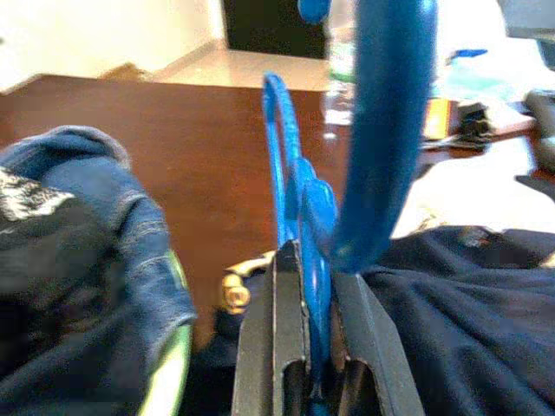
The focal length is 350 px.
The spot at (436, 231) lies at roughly 27.1 centimetres from the camera.
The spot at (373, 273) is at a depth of 20.5 centimetres.
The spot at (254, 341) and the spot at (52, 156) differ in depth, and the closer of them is the spot at (254, 341).
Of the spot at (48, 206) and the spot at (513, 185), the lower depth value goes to the spot at (48, 206).
